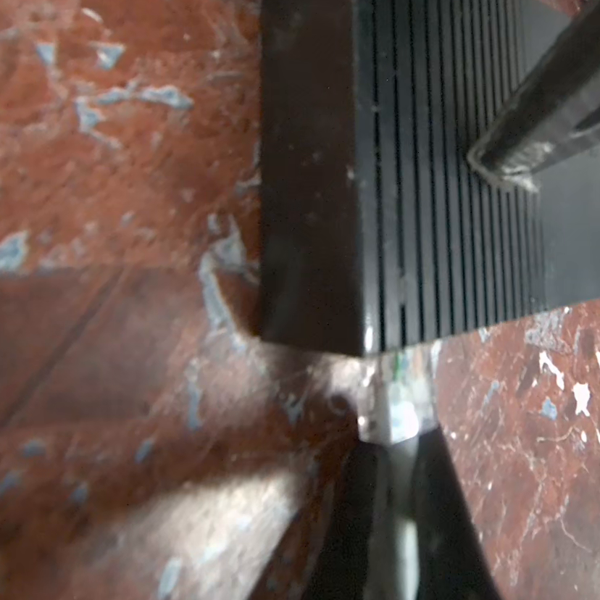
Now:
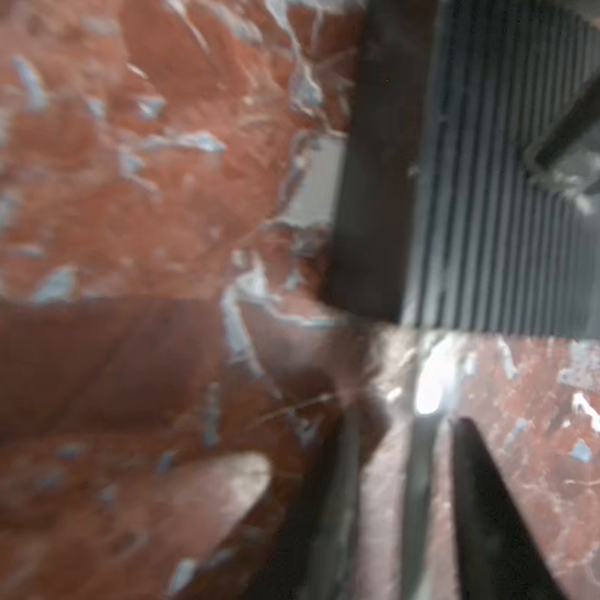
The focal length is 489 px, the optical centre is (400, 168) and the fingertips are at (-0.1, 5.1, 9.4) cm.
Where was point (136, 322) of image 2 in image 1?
[102, 295]
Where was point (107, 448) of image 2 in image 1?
[76, 440]
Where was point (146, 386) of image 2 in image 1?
[118, 367]
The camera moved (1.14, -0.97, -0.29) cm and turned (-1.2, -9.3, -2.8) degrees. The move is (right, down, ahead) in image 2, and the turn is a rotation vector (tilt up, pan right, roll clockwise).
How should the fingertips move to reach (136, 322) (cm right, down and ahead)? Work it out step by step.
Same point in image 1: (102, 295)
Lens distortion: small
Without the rotation = (102, 295) rotated by (1.2, 9.3, 2.8) degrees = (198, 263)
Shift in x = 198 - 136 = 62 px
Pixels from centre = 198 - 400 = -202 px
Depth = (focal length * move right - pixels from centre * move ahead) / shift = (489 * 1.14 - (-202) * (-0.29)) / 62 = (557.46 - 58.58) / 62 = 498.88 / 62 = 8.0 cm
Right of the camera = (x - centre x) * depth / focal length = (136 - 400) * 8.0 / 489 = -4.3 cm
Down from the camera = (y - centre y) * depth / focal length = (322 - 168) * 8.0 / 489 = 2.5 cm
Offset = (right, down, depth) - fingertips = (-4.3, 2.5, 8.0) - (-0.1, 5.1, 9.4) = (-4.2, -2.6, -1.4) cm
Is that point where the fingertips would close? no
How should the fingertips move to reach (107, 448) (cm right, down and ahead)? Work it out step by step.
Same point in image 1: (76, 440)
Lens distortion: small
Without the rotation = (76, 440) rotated by (1.2, 9.3, 2.8) degrees = (172, 391)
Shift in x = 172 - 107 = 65 px
Pixels from centre = 172 - 400 = -228 px
Depth = (focal length * move right - pixels from centre * move ahead) / shift = (489 * 1.14 - (-228) * (-0.29)) / 65 = (557.46 - 66.12) / 65 = 491.34 / 65 = 7.6 cm
Right of the camera: about -4.5 cm
Down from the camera: about 4.0 cm
Offset = (right, down, depth) - fingertips = (-4.5, 4.0, 7.6) - (-0.1, 5.1, 9.4) = (-4.4, -1.1, -1.8) cm
Is that point where the fingertips would close? maybe
